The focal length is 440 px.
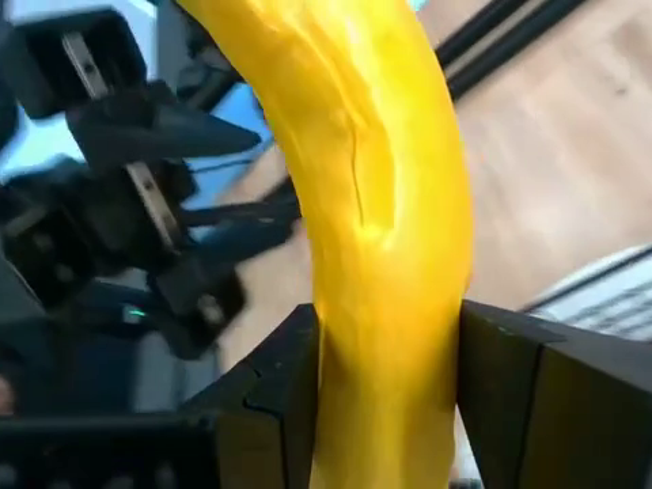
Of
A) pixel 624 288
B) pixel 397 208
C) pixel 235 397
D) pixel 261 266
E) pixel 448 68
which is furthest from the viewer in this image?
pixel 261 266

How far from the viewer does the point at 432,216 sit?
0.293 feet

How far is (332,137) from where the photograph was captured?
0.289 feet

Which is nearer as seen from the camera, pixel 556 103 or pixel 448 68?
pixel 556 103

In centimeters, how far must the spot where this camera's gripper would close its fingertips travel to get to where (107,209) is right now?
16.4

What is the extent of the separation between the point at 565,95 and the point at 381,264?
428 millimetres

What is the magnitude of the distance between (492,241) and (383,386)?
1.238ft

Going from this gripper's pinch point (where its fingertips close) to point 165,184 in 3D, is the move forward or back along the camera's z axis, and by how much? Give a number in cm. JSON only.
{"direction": "forward", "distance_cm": 11.6}

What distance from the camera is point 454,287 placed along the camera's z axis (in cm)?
9.3

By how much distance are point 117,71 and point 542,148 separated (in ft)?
1.241

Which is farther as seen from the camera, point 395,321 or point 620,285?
point 620,285

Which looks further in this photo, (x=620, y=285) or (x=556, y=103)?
(x=556, y=103)

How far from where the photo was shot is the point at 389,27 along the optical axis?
0.086 m

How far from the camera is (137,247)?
22.4 cm

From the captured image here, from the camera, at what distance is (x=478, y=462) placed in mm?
82

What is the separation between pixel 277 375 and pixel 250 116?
844mm

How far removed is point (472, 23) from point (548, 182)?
0.743ft

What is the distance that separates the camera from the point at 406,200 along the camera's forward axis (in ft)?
0.287

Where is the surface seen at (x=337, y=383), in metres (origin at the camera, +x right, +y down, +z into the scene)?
(0.003, 0.029, 0.092)

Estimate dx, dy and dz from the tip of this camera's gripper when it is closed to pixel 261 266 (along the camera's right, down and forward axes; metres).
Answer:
(-0.113, 0.016, 0.579)

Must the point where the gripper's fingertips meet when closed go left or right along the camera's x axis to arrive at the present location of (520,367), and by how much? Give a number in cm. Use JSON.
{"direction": "right", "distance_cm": 1.7}

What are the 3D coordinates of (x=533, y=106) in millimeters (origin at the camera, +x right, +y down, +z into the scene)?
(212, -141, 442)

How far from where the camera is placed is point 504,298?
1.335ft

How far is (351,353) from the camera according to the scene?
9.0 centimetres

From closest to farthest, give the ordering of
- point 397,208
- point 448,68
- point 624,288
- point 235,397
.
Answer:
point 235,397 → point 397,208 → point 624,288 → point 448,68

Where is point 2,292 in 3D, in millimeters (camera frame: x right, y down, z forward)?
(-154, 23, 212)

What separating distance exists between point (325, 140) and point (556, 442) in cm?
6.5
